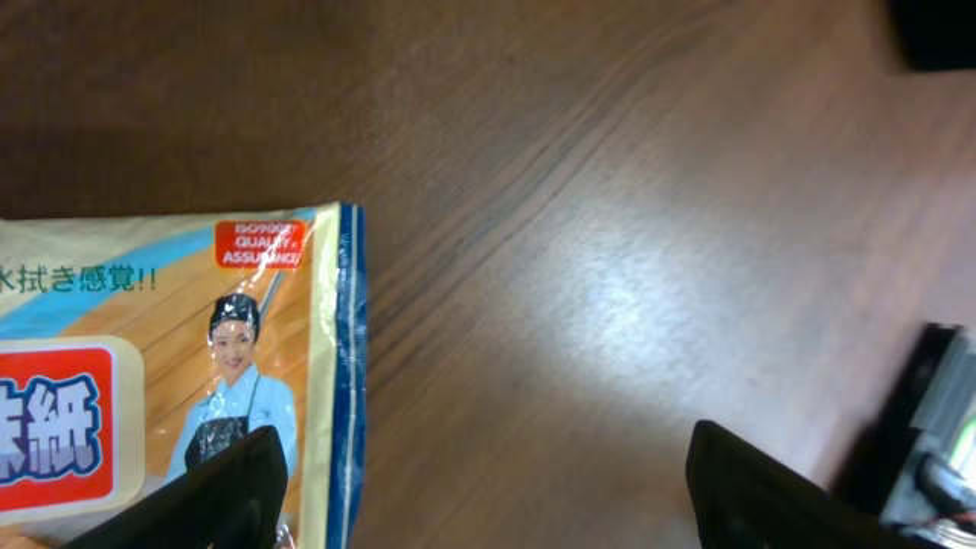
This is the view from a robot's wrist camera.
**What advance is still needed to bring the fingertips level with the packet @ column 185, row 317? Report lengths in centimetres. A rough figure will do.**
about 6 cm

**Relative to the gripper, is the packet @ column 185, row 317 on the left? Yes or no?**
yes

